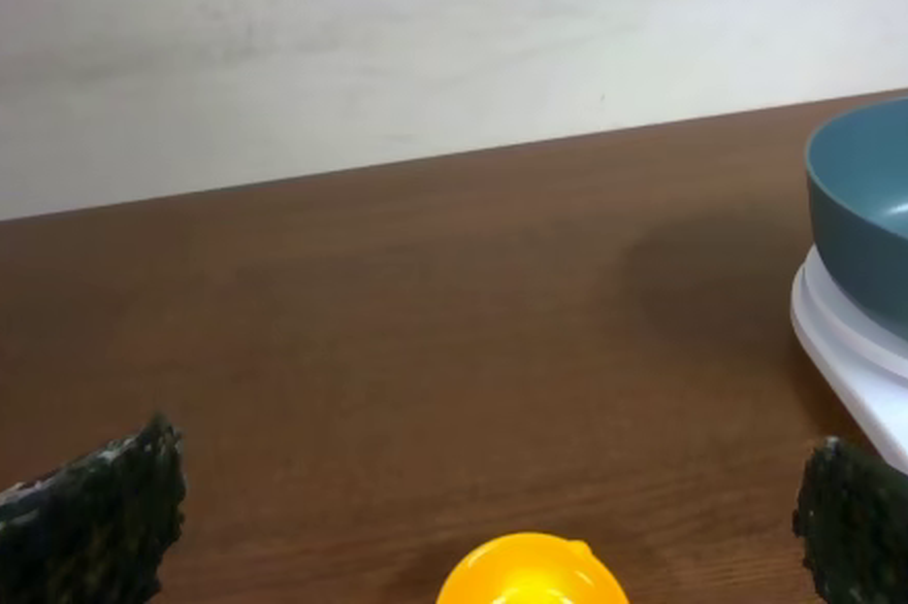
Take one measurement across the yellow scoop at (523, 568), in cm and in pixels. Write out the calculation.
Actual size ≈ 5.0 cm
Edge pixels: (457, 568), (605, 568)
Size in the image = 605 - 457 = 148 px
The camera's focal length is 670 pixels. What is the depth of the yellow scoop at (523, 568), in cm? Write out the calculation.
Depth = focal length * actual size / size in the image = 670 * 5.0 / 148 = 22.6 cm
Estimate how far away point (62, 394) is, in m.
0.39
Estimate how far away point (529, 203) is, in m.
0.52
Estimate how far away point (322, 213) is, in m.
0.55
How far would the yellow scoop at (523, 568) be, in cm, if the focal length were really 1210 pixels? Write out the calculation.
Depth = focal length * actual size / size in the image = 1210 * 5.0 / 148 = 40.9 cm
